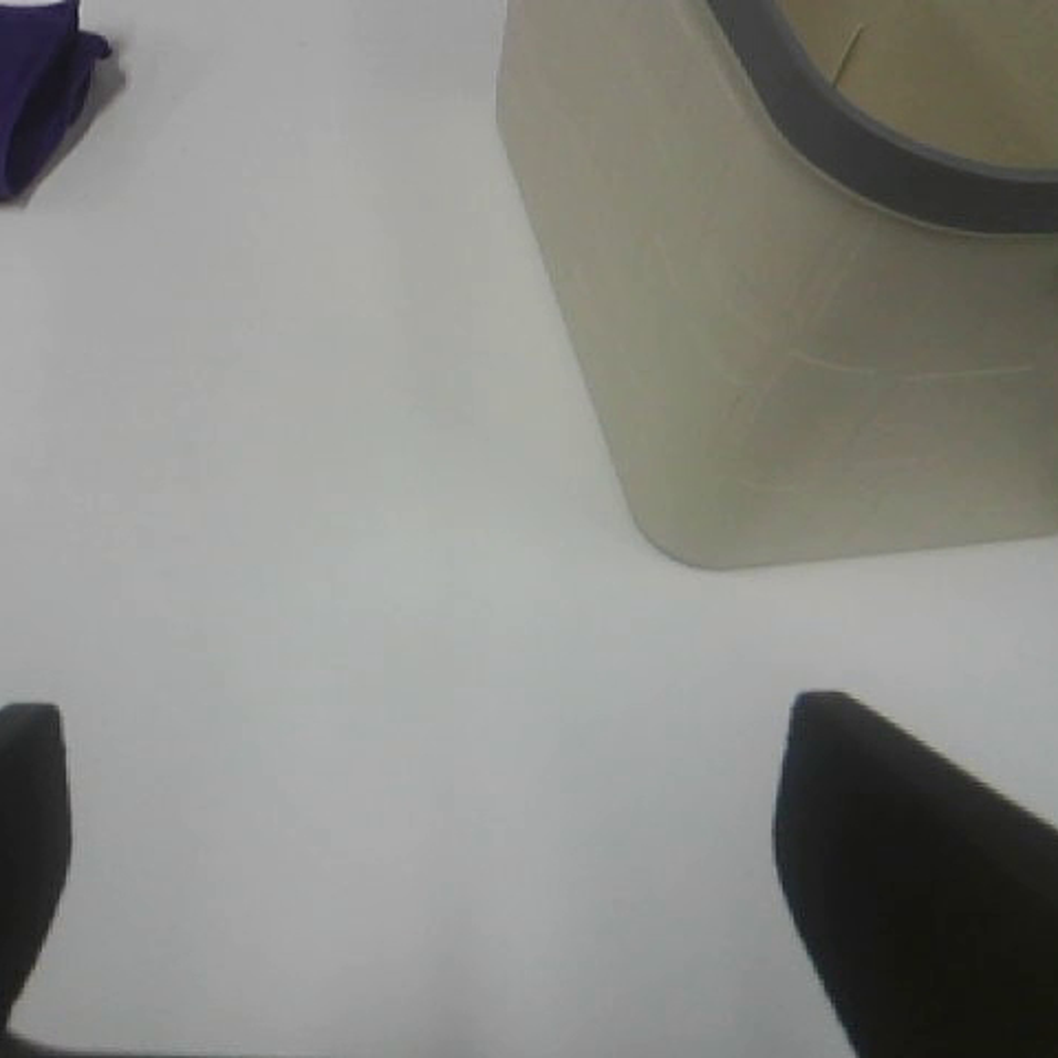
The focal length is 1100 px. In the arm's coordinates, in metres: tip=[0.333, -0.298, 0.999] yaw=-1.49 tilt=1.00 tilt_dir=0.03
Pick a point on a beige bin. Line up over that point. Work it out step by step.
Beige bin: pixel (816, 331)
Where the gripper would land: below the picture
Offset right in the picture ≈ 0.120 m
Offset up in the picture ≈ 0.168 m
Picture right, in the arm's axes = (cos(yaw), sin(yaw)) = (cos(-1.49), sin(-1.49)) = (0.081, -0.997)
Picture up, in the arm's axes = (-sin(yaw), cos(yaw)) = (0.997, 0.081)
Move = offset right × picture right + offset up × picture up = 0.120 × (0.081, -0.997) + 0.168 × (0.997, 0.081) = (0.177, -0.106) m
Goal = tip + move = (0.333, -0.298) + (0.177, -0.106) = (0.510, -0.404) m
Distance to move = √(0.177² + (-0.106)²) = 0.206 m
Lined up before the move (within 0.02 m)? 0.206 ≥ 0.02, so no
